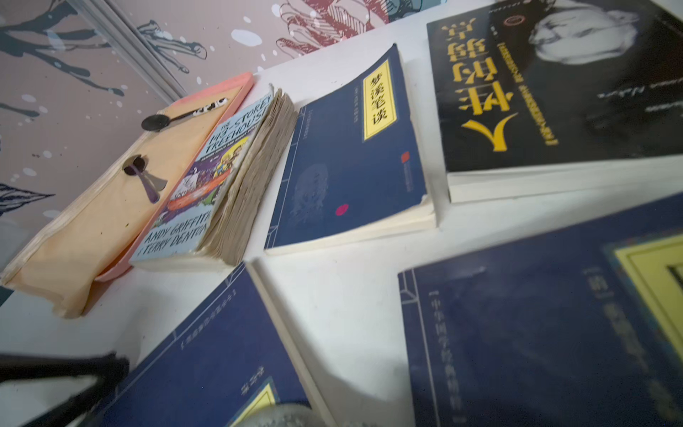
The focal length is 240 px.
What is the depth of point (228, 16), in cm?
43.8
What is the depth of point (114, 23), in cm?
48.4
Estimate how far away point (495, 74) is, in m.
0.17
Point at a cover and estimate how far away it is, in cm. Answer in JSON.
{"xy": [174, 236], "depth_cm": 20.2}
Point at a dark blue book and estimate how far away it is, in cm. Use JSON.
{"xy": [544, 322], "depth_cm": 9.1}
